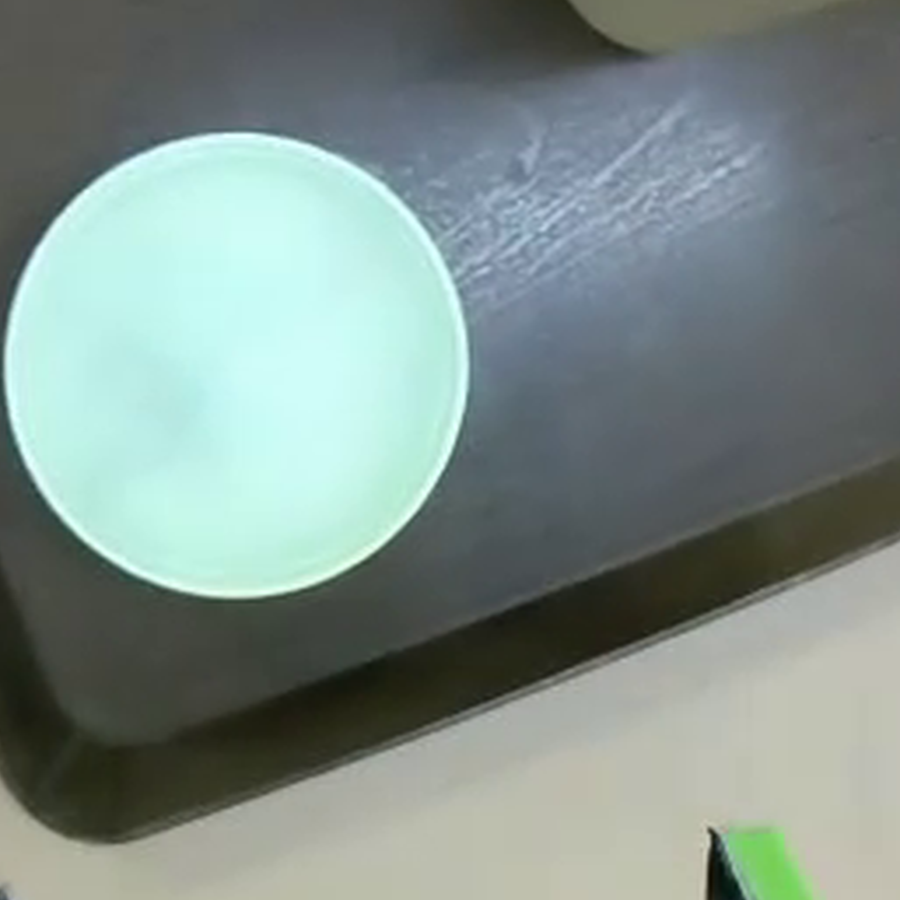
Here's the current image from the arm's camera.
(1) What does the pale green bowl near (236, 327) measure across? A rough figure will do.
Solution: 5 in
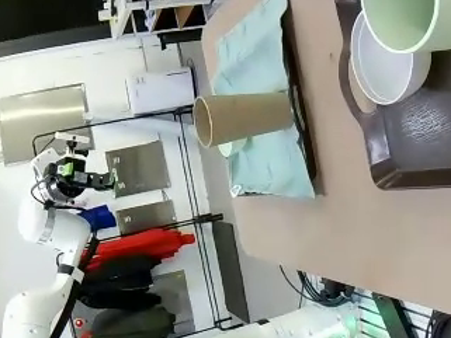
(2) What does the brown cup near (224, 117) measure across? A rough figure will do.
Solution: 3 in
